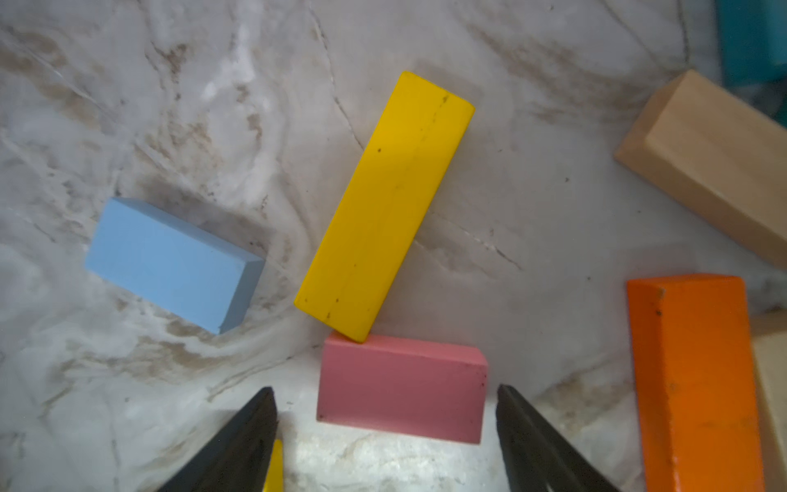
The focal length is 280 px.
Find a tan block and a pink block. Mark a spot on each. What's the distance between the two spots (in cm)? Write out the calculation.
Tan block: pixel (715, 166), depth ≈ 9.3 cm
Pink block: pixel (401, 382), depth ≈ 9.9 cm
Gap across the image ≈ 12.7 cm
Depth gap = 9.9 - 9.3 = 0.6 cm
Straight-line distance = sqrt(gap across the image^2 + depth gap^2) = sqrt(12.7^2 + 0.6^2) = 12.7 cm
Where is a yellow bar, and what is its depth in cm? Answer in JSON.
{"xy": [384, 204], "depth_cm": 9.9}
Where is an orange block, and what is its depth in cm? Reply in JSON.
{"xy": [697, 382], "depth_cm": 9.3}
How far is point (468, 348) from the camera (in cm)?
11.0
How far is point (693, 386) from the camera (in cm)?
9.4
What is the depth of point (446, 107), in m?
0.098
